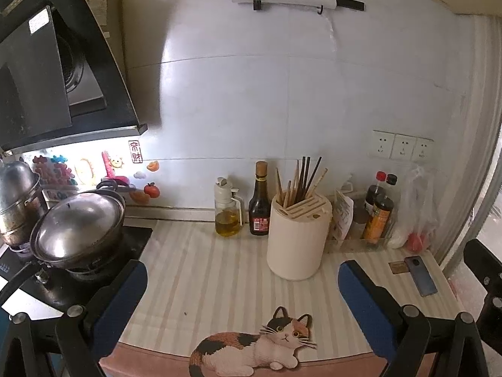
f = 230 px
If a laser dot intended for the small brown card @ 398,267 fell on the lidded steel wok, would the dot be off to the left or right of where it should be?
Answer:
left
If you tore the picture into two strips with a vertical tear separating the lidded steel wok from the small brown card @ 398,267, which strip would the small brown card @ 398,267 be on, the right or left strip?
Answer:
right
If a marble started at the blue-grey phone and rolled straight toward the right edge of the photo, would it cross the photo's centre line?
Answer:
no
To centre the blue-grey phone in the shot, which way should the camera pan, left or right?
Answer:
right
